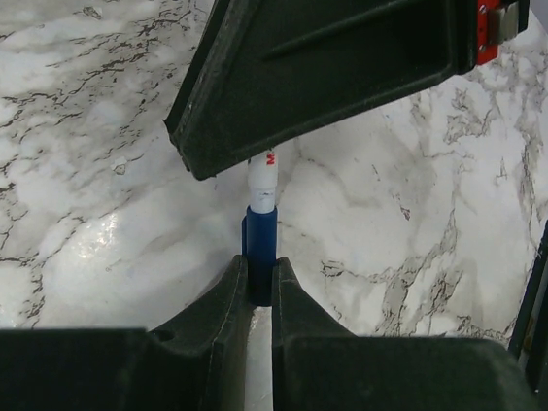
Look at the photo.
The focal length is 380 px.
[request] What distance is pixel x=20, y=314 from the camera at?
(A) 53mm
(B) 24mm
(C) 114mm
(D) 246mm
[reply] (C)
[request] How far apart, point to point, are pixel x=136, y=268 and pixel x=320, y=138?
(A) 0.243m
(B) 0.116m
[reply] (B)
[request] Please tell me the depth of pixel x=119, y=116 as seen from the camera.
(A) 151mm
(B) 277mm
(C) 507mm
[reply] (A)
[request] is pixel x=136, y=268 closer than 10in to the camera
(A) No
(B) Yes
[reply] (B)
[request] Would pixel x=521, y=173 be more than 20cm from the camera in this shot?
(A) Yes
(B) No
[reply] (A)
